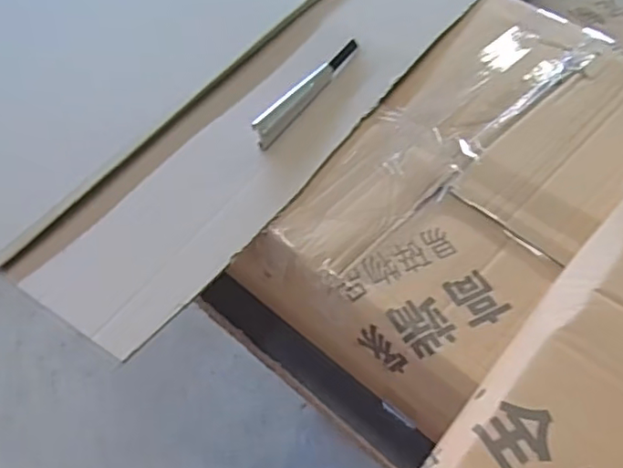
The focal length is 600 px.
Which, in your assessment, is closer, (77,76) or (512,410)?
(512,410)

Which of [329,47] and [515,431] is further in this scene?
[329,47]

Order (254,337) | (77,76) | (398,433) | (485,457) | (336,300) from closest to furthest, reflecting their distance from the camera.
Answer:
(485,457) < (336,300) < (398,433) < (254,337) < (77,76)

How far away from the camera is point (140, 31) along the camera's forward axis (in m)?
1.090

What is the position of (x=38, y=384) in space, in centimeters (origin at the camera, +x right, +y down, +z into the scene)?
(-63.2, 34.9, 141.4)

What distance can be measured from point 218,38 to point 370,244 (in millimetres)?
734

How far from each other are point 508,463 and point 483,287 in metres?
0.191

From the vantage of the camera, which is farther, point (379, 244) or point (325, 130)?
point (325, 130)

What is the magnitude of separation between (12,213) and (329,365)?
1.970 ft

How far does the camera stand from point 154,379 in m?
1.433

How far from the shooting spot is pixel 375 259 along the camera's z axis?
0.555 metres

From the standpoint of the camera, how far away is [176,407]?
1390 mm

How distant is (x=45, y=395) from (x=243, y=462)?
1.600 feet

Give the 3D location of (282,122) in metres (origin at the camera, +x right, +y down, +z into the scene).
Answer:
(-0.032, -0.121, 0.651)

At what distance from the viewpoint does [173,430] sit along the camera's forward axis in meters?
1.359

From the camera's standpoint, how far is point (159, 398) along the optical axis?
1407 mm

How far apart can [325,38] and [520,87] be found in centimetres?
25.2

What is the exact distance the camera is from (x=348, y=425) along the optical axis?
2.131 feet

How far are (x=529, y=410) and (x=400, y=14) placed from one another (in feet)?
1.883

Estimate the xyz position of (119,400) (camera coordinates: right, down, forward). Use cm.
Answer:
(-44.0, 38.2, 139.9)

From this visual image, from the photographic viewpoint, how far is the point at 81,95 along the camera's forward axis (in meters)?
1.039

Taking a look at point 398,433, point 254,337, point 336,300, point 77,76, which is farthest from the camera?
point 77,76

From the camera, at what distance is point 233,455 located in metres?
1.313
